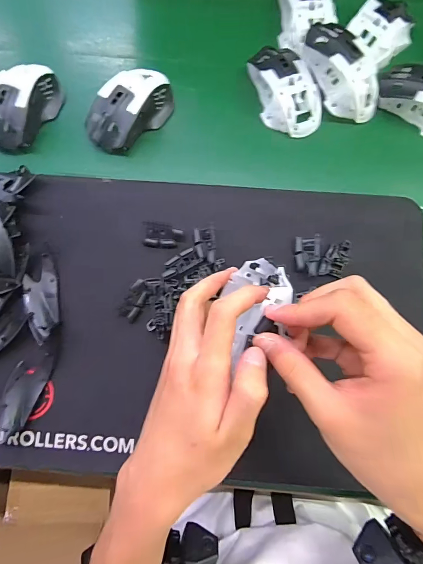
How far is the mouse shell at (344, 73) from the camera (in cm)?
37.1
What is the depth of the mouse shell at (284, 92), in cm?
38.3
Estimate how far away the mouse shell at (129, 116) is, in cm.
38.8
